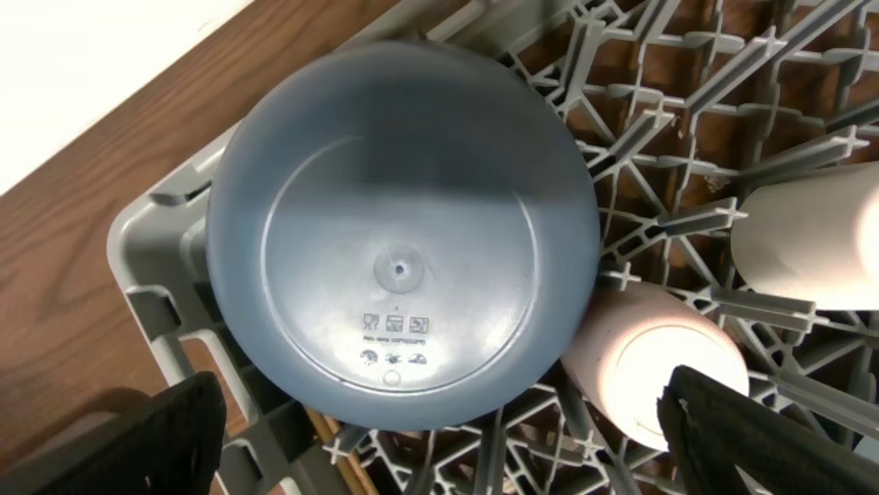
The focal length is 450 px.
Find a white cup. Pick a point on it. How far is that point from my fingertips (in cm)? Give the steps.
Where the fingertips would meet: pixel (434, 409), depth ≈ 9.5 cm
White cup: pixel (642, 336), depth ≈ 17.9 cm
Ahead = object depth - fingertip depth = 17.9 - 9.5 = 8.4 cm
Right of the fingertips ≈ 8.3 cm
Down from the fingertips ≈ 0.2 cm
Total distance = √(ahead² + right² + down²) = √(8.4² + 8.3² + 0.2²) = 11.8 cm
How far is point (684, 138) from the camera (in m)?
0.267
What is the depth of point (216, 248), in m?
0.201
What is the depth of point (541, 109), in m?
0.192
